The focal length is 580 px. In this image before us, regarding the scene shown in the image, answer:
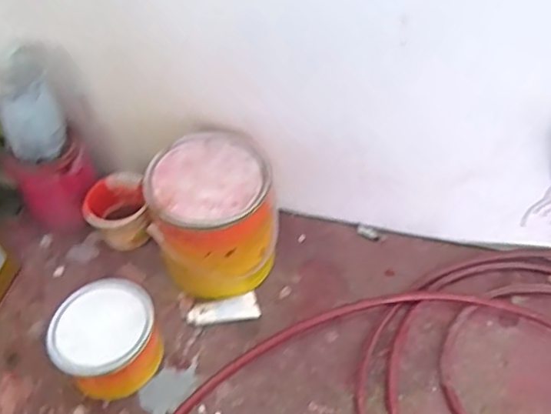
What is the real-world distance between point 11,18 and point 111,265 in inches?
13.91

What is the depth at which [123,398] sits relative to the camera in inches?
28.02

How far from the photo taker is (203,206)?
0.694 m

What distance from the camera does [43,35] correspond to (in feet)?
2.500

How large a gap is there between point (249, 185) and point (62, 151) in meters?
0.288

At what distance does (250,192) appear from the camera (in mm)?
701

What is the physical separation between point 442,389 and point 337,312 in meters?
0.160

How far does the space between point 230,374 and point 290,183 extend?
11.39 inches

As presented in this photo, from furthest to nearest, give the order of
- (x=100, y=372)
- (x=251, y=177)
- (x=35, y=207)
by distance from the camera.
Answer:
(x=35, y=207) → (x=251, y=177) → (x=100, y=372)

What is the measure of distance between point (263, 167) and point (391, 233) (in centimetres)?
23.9

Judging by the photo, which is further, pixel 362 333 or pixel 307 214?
pixel 307 214

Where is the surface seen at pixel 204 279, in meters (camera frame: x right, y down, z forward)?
(-0.092, 0.093, 0.747)

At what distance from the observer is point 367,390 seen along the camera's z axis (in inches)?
27.88

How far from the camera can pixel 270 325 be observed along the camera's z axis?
2.513 feet

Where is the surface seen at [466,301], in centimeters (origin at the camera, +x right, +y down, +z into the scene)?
(25.6, 12.6, 77.9)

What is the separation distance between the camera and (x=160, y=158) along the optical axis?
0.734 meters

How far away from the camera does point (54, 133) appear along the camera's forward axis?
0.778m

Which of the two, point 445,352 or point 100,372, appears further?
point 445,352

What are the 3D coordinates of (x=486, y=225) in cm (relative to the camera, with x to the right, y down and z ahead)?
(29.0, 2.6, 80.0)

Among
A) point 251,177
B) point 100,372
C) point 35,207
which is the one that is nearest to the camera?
point 100,372

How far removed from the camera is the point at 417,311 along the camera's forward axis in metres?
0.770

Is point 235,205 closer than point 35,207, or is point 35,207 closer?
point 235,205

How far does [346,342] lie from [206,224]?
23.9cm
